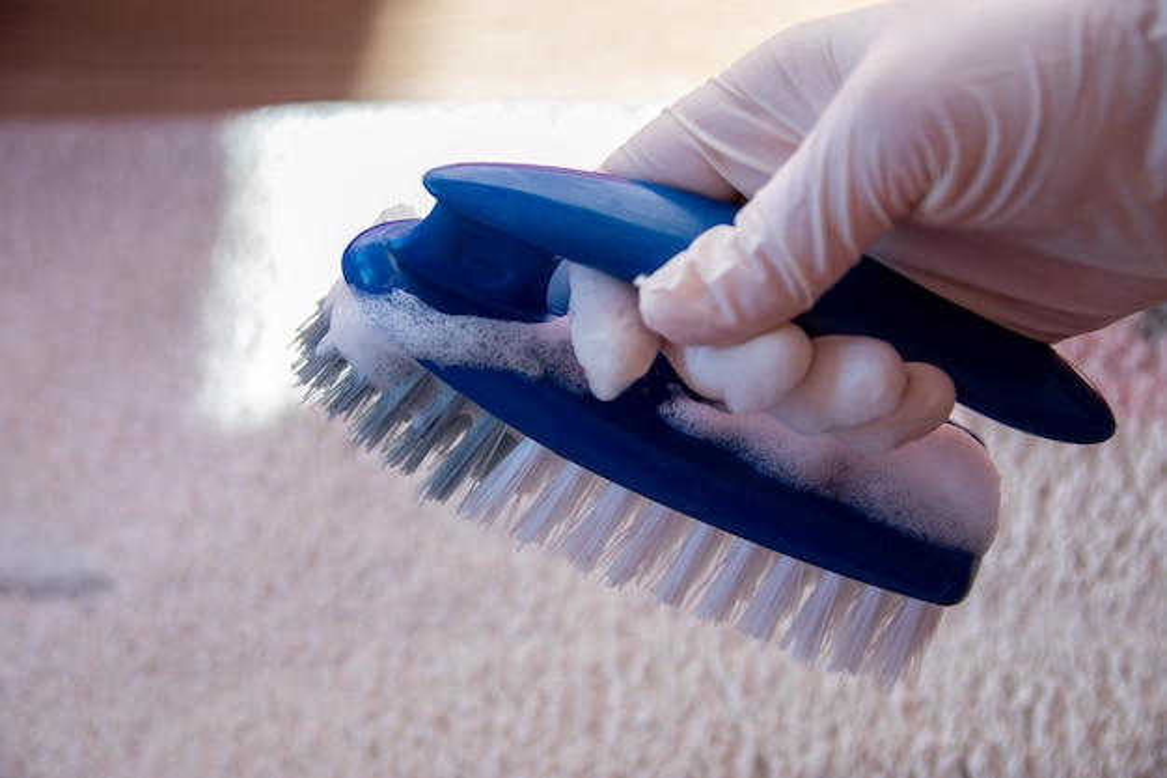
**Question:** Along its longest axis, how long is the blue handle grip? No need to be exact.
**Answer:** About 14 cm.

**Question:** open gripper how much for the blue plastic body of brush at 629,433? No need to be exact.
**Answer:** About 6 cm.

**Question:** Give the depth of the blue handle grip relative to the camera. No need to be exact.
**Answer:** About 34 cm.

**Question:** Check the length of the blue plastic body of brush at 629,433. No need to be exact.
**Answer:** About 15 cm.

